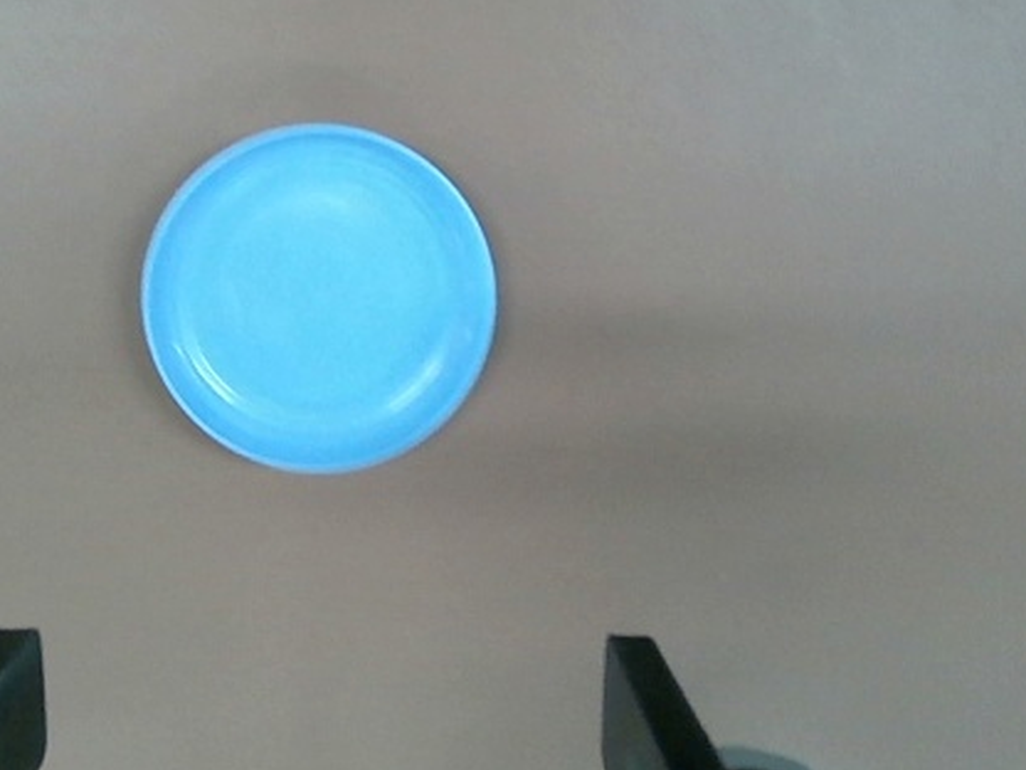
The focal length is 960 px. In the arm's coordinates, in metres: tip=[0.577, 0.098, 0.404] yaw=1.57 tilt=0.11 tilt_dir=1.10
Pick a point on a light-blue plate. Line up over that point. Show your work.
Light-blue plate: at (321, 299)
Where the gripper would land: (301, 301)
Offset right in the image ≈ 0.012 m
Offset up in the image ≈ 0.000 m
Image right, in the arm's axes = (cos(yaw), sin(yaw)) = (cos(1.57), sin(1.57)) = (0.001, 1.000)
Image up, in the arm's axes = (-sin(yaw), cos(yaw)) = (-1.000, 0.001)
Move = offset right × image right + offset up × image up = 0.012 × (0.001, 1.000) + 0.000 × (-1.000, 0.001) = (0.000, 0.012) m
Target = tip + move = (0.577, 0.098) + (0.000, 0.012) = (0.577, 0.110) m
Distance to move = √(0.000² + 0.012²) = 0.012 m
Lined up before the move (within 0.02 m)? 0.012 < 0.02, so yes
